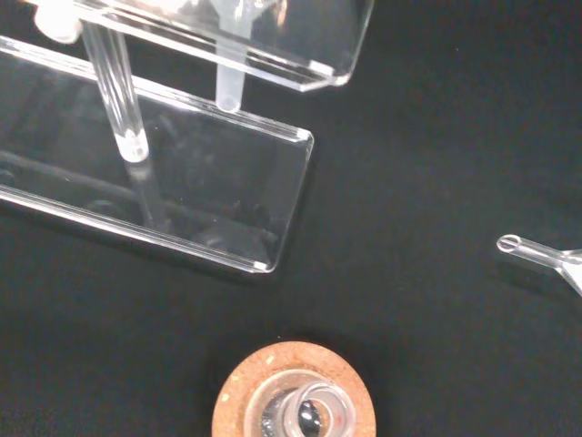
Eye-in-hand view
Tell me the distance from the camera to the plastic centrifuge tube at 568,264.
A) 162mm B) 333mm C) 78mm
B

